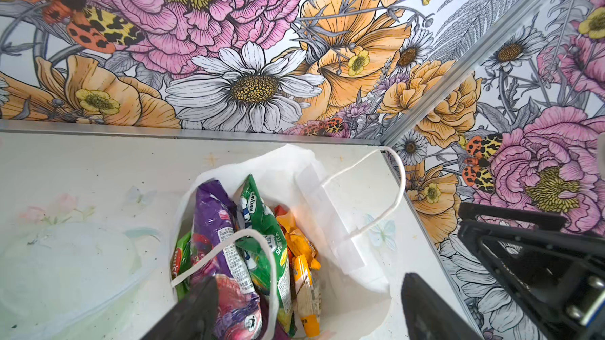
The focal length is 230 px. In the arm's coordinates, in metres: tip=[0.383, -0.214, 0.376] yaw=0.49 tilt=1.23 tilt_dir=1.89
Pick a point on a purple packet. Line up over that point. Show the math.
Purple packet: at (237, 329)
Where the gripper would land: (240, 330)
Error right in the picture ≈ -0.003 m
Error up in the picture ≈ 0.001 m
Picture right, in the arm's axes = (cos(yaw), sin(yaw)) = (cos(0.49), sin(0.49)) = (0.882, 0.471)
Picture up, in the arm's axes = (-sin(yaw), cos(yaw)) = (-0.471, 0.882)
Move = error right * picture right + error up * picture up = -0.003 * (0.882, 0.471) + 0.001 * (-0.471, 0.882) = (-0.003, -0.001) m
Target = tip + move = (0.383, -0.214) + (-0.003, -0.001) = (0.380, -0.215) m
Distance to move = sqrt((-0.003)^2 + (-0.001)^2) = 0.003 m
Lined up before moving (within 0.02 m)? 0.003 < 0.02, so yes
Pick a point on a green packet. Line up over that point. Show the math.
Green packet: at (260, 219)
Where the gripper would land: (240, 330)
Error right in the picture ≈ 0.005 m
Error up in the picture ≈ 0.096 m
Picture right, in the arm's axes = (cos(yaw), sin(yaw)) = (cos(0.49), sin(0.49)) = (0.882, 0.471)
Picture up, in the arm's axes = (-sin(yaw), cos(yaw)) = (-0.471, 0.882)
Move = error right * picture right + error up * picture up = 0.005 * (0.882, 0.471) + 0.096 * (-0.471, 0.882) = (-0.041, 0.087) m
Target = tip + move = (0.383, -0.214) + (-0.041, 0.087) = (0.342, -0.127) m
Distance to move = sqrt((-0.041)^2 + 0.087^2) = 0.096 m
Lined up before moving (within 0.02 m)? 0.096 >= 0.02, so no
